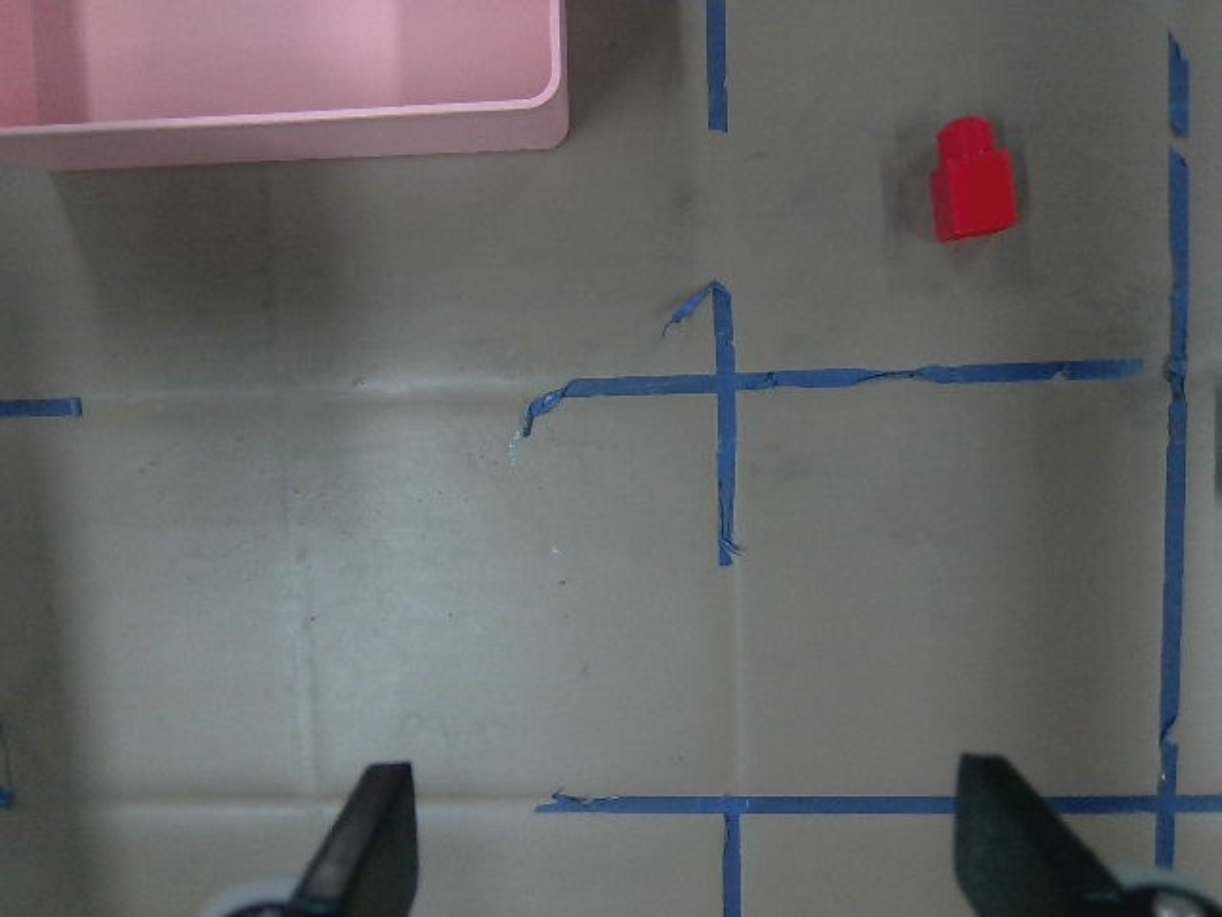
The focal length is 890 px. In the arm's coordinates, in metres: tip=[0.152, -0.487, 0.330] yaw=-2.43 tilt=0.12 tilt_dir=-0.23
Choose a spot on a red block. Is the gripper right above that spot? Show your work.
Red block: at (969, 176)
Spot straight below the gripper: (681, 551)
Gap right in the image ≈ 0.146 m
Gap up in the image ≈ 0.188 m
Image right, in the arm's axes = (cos(yaw), sin(yaw)) = (cos(-2.43), sin(-2.43)) = (-0.757, -0.653)
Image up, in the arm's axes = (-sin(yaw), cos(yaw)) = (0.653, -0.757)
Move = gap right · image right + gap up · image up = 0.146 · (-0.757, -0.653) + 0.188 · (0.653, -0.757) = (0.012, -0.238) m
Goal = tip + move = (0.152, -0.487) + (0.012, -0.238) = (0.164, -0.725) m
Distance to move = √(0.012² + (-0.238)²) = 0.238 m
Lined up (within 0.02 m)? 0.238 ≥ 0.02, so no
